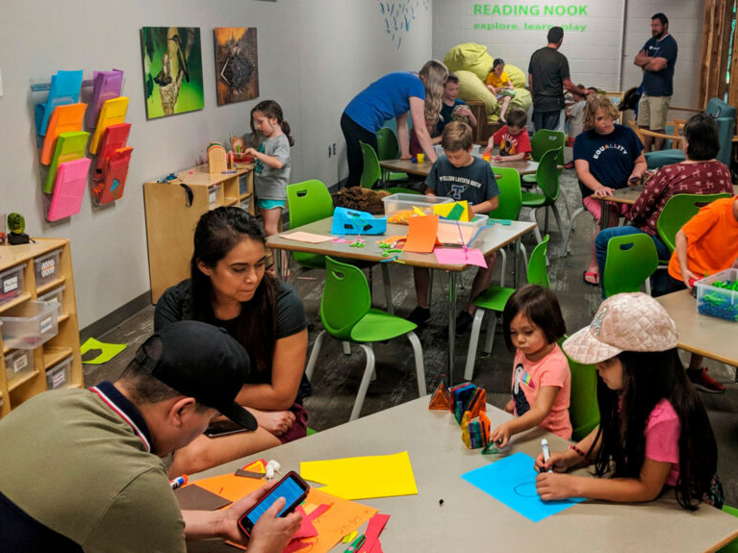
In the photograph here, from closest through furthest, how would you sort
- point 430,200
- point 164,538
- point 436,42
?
1. point 164,538
2. point 430,200
3. point 436,42

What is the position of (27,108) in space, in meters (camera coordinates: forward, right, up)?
(4.64, -1.83, 0.91)

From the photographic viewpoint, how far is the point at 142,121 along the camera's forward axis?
228 inches

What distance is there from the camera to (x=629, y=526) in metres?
2.04

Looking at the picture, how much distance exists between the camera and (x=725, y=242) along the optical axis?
13.4 ft

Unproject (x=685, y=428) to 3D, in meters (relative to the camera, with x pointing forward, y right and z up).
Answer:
(2.14, 0.80, -0.39)

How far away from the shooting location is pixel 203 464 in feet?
9.42

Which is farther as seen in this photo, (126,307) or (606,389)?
(126,307)

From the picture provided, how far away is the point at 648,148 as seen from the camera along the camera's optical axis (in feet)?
38.9

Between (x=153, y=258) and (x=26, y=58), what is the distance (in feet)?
5.84

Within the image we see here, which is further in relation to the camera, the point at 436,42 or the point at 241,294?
the point at 436,42

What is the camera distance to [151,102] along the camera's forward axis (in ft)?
19.2

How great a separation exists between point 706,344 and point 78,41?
389cm

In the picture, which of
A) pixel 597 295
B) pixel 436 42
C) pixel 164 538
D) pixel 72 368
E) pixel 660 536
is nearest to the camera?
pixel 164 538

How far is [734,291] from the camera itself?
11.4 feet

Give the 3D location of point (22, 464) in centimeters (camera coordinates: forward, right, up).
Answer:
(151, -60, -33)

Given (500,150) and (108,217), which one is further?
(500,150)

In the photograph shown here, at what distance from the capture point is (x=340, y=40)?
934 centimetres

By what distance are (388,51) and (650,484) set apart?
975cm

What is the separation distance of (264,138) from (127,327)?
79.6 inches

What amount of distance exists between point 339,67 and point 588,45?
557 centimetres

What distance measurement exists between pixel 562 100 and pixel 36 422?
10425 mm

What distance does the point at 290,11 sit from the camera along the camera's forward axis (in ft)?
26.5
